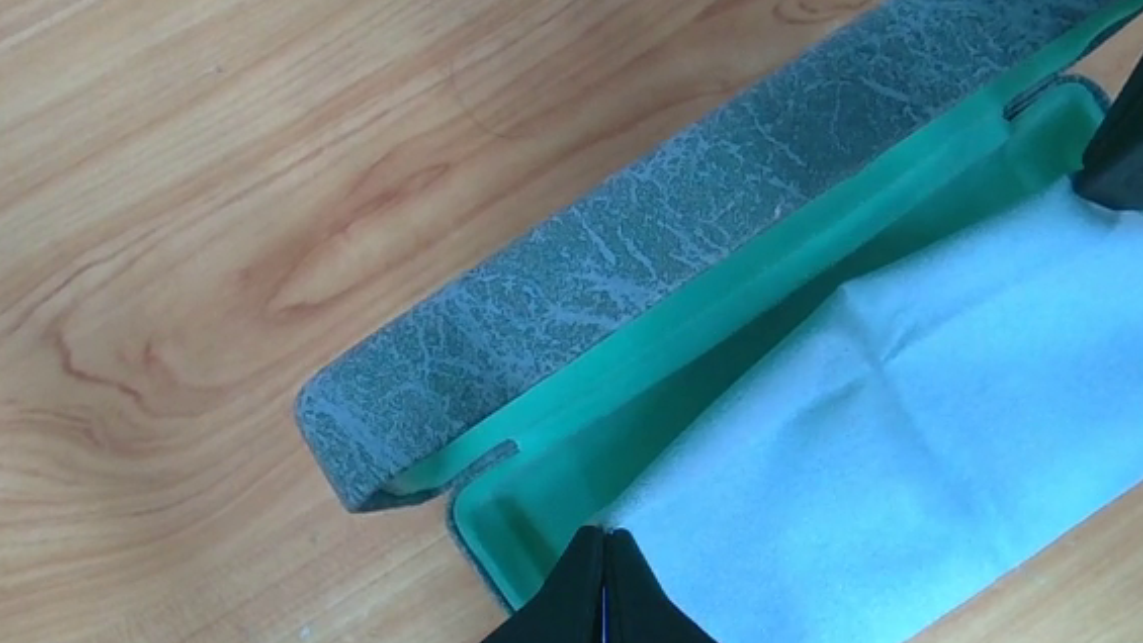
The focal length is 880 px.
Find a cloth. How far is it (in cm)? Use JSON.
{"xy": [984, 389], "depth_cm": 17.0}
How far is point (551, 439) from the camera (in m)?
0.177
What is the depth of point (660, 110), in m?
0.188
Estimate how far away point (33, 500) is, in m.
0.179
